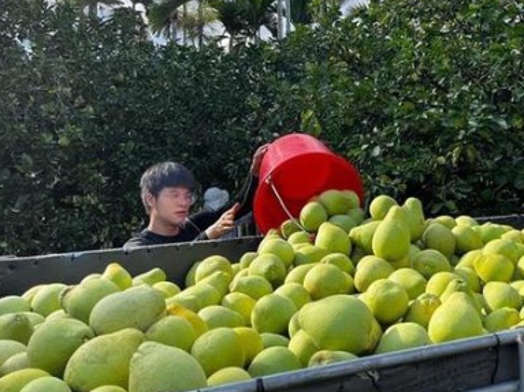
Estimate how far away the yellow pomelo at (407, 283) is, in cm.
185.2
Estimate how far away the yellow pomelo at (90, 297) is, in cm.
165.5
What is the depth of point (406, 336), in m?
1.473
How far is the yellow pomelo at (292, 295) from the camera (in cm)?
177.9
